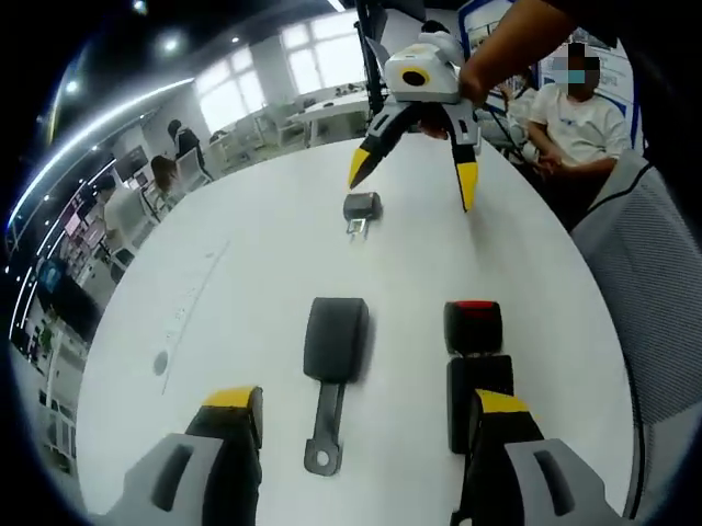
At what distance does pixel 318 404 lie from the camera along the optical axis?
6.81 inches

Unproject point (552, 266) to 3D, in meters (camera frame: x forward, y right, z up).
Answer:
(0.212, 0.232, 0.018)

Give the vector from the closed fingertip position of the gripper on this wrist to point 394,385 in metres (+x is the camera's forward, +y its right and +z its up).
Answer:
(0.063, 0.023, -0.028)

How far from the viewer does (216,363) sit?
220mm

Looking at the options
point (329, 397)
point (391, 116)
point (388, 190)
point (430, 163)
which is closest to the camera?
point (329, 397)

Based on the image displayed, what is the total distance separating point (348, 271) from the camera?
26.8cm

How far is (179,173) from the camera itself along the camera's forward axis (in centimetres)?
191.2

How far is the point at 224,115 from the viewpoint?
301.3 centimetres

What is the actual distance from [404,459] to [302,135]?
2597mm

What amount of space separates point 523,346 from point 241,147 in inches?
172.20

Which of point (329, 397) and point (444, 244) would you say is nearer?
point (329, 397)

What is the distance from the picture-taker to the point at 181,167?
1.91 m

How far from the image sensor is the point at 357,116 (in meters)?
2.04

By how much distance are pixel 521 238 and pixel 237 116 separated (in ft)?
16.09

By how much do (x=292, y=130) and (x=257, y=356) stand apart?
2552 millimetres

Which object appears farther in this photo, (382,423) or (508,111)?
(508,111)

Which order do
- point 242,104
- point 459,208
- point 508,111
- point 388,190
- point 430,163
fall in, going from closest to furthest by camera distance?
point 459,208 < point 388,190 < point 430,163 < point 508,111 < point 242,104

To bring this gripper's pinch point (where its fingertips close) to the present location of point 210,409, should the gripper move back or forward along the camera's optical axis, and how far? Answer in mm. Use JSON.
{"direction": "back", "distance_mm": 45}

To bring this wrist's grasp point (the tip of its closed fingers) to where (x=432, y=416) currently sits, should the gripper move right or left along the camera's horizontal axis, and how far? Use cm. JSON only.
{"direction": "right", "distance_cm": 5.2}

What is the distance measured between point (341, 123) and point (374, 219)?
2.34 metres

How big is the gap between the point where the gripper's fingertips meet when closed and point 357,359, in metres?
0.07

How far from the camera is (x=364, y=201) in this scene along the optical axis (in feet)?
1.02

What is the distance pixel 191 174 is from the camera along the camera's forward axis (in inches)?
80.39

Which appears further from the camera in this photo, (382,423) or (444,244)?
(444,244)

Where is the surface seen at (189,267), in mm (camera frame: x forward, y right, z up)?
(358, -335, 27)

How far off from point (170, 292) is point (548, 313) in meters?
0.57

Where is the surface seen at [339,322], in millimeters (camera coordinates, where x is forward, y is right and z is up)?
(195, -19, -35)
